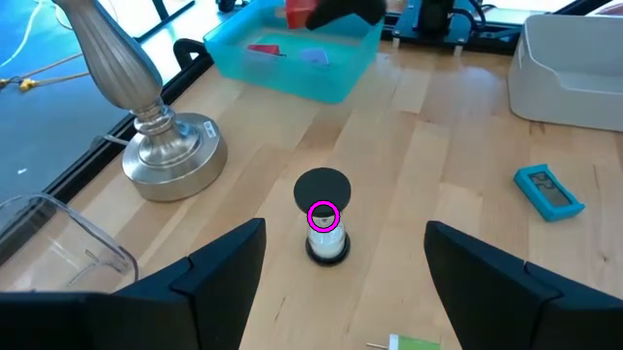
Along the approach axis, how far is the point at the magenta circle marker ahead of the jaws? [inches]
4.8 in

